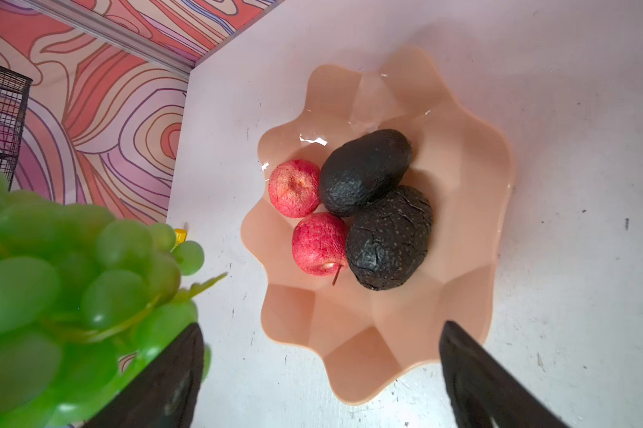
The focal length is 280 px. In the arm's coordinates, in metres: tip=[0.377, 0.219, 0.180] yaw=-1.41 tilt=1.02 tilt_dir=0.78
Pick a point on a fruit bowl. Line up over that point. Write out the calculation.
Fruit bowl: at (372, 333)
Spot straight below the gripper: (445, 304)
Gap right in the picture ≈ -0.065 m
Gap up in the picture ≈ -0.025 m
Picture right, in the arm's axes = (cos(yaw), sin(yaw)) = (cos(-1.41), sin(-1.41)) = (0.160, -0.987)
Picture up, in the arm's axes = (-sin(yaw), cos(yaw)) = (0.987, 0.160)
Move = gap right × picture right + gap up × picture up = -0.065 × (0.160, -0.987) + (-0.025) × (0.987, 0.160) = (-0.035, 0.060) m
Goal = tip + move = (0.377, 0.219) + (-0.035, 0.060) = (0.342, 0.279) m
Distance to move = √((-0.035)² + 0.060²) = 0.069 m
Lined up before the move (within 0.02 m)? 0.069 ≥ 0.02, so no
